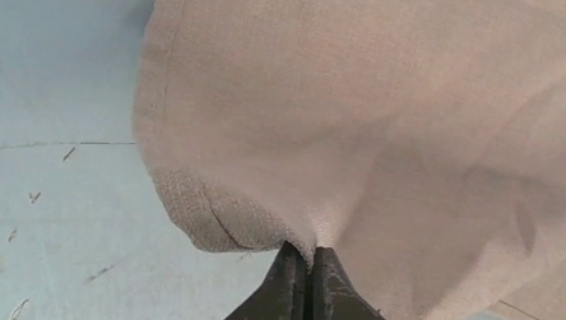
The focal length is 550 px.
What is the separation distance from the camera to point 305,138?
0.252 metres

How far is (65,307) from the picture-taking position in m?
0.209

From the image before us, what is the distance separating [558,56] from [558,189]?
8.0cm

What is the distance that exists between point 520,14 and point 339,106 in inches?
4.95

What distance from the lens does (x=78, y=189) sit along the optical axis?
0.679ft

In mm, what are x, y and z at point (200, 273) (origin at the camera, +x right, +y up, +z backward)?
(-35, -48, -233)

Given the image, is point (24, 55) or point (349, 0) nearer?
point (24, 55)

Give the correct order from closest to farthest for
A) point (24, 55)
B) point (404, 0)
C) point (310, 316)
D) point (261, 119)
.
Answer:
point (310, 316), point (24, 55), point (261, 119), point (404, 0)

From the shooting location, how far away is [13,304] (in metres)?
0.201

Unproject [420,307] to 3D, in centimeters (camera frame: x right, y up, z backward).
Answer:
(7.2, -7.8, -28.0)

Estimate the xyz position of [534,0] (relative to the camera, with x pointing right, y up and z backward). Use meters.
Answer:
(0.141, 0.089, -0.302)

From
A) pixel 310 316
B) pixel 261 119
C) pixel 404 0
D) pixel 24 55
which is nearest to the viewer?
pixel 310 316

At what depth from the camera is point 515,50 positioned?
0.989ft

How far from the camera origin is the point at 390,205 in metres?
0.277

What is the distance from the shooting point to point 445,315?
0.288m

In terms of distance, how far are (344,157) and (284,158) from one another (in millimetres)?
32

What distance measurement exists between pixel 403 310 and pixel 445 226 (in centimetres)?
5.1

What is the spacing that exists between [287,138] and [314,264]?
0.413 feet

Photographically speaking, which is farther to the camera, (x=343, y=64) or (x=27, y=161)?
(x=343, y=64)

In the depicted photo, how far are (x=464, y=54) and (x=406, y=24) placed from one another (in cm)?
4.2

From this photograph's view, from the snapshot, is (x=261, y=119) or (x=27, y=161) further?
(x=261, y=119)

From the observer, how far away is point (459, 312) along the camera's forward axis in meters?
0.295

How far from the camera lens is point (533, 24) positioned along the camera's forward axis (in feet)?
1.000
